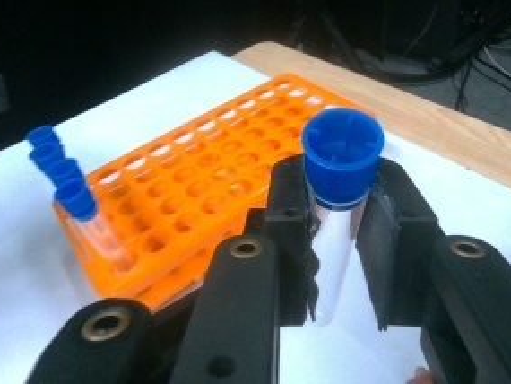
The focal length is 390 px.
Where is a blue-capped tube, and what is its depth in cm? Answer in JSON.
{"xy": [94, 226], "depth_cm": 21.3}
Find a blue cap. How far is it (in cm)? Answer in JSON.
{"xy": [341, 137], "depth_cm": 7.1}
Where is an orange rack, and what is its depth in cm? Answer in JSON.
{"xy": [178, 191], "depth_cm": 28.5}
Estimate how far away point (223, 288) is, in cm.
5.8
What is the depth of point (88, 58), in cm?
98.8
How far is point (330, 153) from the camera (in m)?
0.073
